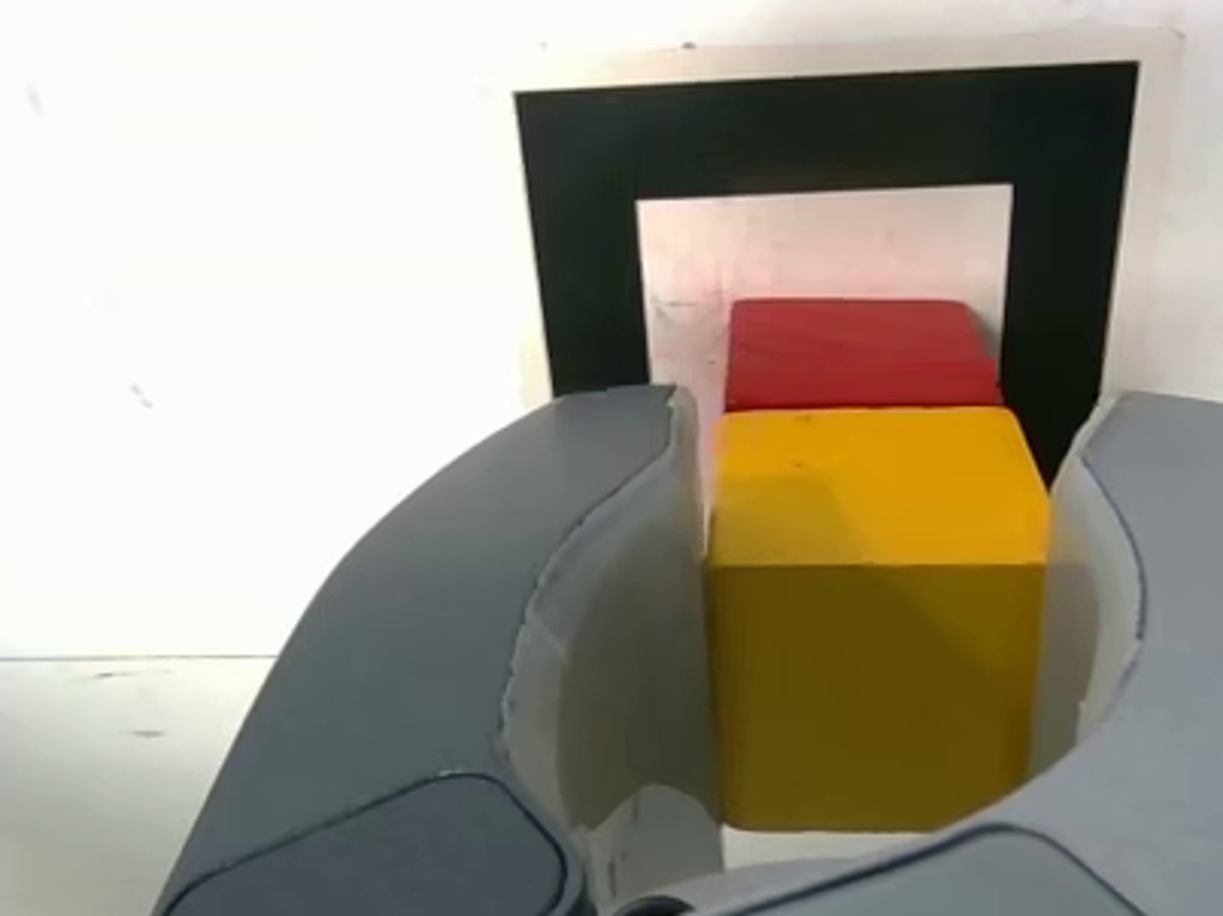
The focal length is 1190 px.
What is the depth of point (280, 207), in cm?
19.9
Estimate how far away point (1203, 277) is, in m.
0.20
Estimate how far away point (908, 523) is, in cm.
12.9
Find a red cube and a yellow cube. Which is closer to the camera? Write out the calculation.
Red cube: pixel (860, 353), depth ≈ 17.7 cm
Yellow cube: pixel (878, 641), depth ≈ 12.5 cm
Compare the depths: 12.5 < 17.7
Answer: yellow cube
